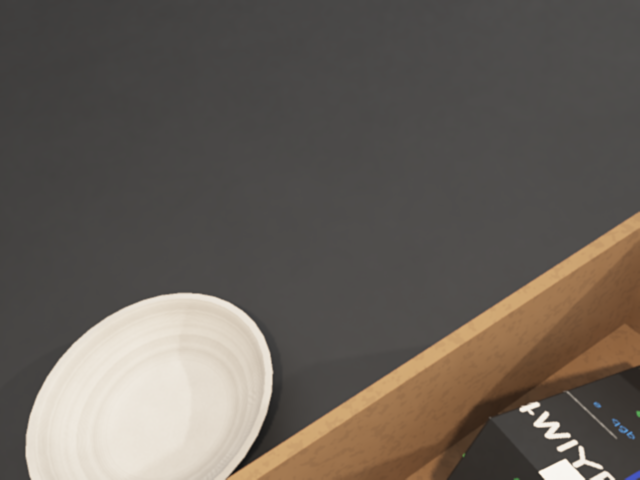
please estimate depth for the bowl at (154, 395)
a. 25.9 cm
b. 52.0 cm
a
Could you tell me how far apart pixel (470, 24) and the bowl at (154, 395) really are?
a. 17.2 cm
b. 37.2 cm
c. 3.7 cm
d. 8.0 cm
b
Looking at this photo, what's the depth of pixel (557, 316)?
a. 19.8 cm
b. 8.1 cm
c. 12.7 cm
a
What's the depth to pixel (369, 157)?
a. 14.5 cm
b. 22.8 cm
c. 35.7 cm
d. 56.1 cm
c
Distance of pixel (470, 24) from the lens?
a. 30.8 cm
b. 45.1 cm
b
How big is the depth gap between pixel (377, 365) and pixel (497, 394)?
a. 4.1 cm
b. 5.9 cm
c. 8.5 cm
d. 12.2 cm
a
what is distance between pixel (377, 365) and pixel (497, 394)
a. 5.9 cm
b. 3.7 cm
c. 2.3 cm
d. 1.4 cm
a
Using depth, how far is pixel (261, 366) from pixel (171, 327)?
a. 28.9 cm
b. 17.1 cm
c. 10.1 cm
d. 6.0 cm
d
